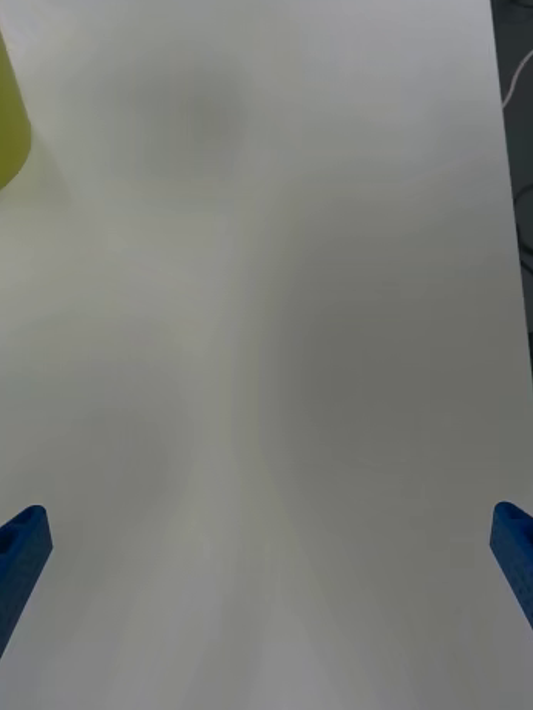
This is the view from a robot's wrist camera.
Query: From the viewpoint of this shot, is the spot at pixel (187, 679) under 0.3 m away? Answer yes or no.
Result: No
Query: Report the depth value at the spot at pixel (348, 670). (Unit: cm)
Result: 35.8 cm
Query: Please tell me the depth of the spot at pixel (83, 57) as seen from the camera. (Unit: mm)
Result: 607 mm
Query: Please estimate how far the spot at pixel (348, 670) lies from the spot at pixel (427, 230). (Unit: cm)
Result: 33.2 cm
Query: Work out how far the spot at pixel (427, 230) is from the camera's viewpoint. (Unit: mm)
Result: 495 mm
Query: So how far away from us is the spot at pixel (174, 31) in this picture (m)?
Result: 0.620 m
